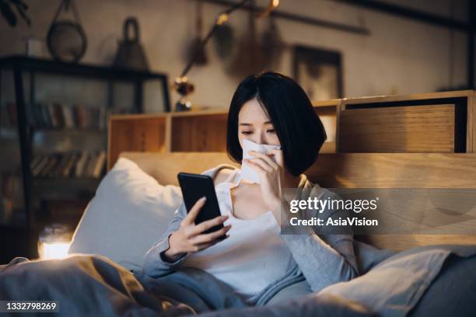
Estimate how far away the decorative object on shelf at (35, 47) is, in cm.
344.1
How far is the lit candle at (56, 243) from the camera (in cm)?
202.9
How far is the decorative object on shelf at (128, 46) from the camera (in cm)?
394.7
